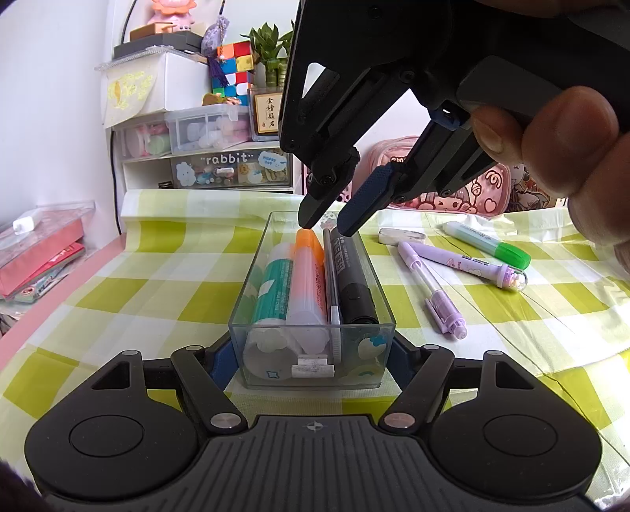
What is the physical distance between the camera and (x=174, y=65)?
0.763 ft

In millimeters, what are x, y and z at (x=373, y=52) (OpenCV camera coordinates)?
(18, -64, 70)

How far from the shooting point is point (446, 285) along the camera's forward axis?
0.743 ft

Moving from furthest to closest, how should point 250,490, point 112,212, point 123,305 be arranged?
point 112,212
point 123,305
point 250,490

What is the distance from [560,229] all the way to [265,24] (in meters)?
0.511

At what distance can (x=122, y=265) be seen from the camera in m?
0.258

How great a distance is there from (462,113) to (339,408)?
13.4cm

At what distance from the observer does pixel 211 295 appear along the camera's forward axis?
0.216 m

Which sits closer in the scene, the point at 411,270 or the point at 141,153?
the point at 411,270

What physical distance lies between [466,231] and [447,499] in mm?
320

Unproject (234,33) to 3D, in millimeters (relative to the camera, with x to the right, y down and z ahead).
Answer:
(-122, -356, 334)

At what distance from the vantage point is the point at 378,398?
130 mm

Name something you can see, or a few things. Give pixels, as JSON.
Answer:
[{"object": "teal-labelled tube", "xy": [272, 287]}, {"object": "black marker", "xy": [352, 275]}, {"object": "clear tray", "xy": [252, 284]}, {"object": "thin pen", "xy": [329, 275]}, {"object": "orange highlighter", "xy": [309, 275]}]

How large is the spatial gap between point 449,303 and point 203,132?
0.286m

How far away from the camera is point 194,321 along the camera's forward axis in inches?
7.35

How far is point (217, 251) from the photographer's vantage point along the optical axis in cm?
28.5

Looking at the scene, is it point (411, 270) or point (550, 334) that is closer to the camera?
point (550, 334)

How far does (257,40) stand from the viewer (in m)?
0.311
